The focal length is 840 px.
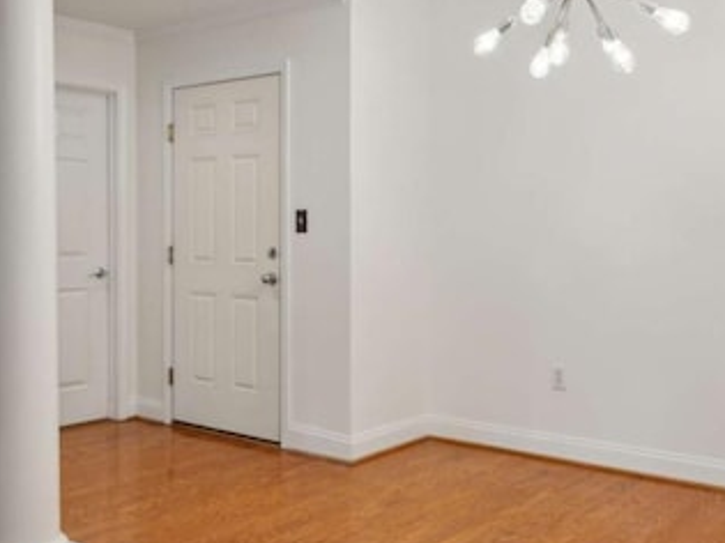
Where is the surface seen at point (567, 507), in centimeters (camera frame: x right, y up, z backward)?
(90, -103, -370)

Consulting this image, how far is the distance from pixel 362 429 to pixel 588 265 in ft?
4.78

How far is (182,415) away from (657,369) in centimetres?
286

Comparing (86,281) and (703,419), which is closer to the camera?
(703,419)

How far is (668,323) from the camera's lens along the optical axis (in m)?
3.98

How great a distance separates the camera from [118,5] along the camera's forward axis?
4.62 metres

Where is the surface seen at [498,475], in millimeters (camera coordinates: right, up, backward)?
(680, -1008, -4201)

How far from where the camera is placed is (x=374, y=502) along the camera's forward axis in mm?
3808

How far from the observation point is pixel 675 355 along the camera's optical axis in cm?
397

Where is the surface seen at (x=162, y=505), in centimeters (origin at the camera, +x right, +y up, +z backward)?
(-88, -102, -379)

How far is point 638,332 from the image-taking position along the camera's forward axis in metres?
4.08

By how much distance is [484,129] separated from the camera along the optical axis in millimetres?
4567

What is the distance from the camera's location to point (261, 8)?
15.1 feet

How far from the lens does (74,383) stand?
524 cm

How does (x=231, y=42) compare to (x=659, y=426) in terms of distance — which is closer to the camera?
(x=659, y=426)

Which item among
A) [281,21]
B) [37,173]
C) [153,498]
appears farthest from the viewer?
[281,21]

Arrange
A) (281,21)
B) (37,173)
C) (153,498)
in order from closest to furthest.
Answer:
1. (37,173)
2. (153,498)
3. (281,21)

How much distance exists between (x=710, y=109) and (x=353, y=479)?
2450 millimetres

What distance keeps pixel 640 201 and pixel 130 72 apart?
3.27 metres

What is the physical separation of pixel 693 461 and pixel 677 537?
2.33 ft

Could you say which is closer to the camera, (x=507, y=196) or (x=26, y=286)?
(x=26, y=286)

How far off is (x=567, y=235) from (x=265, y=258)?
66.5 inches

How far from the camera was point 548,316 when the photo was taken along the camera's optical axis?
4.40m
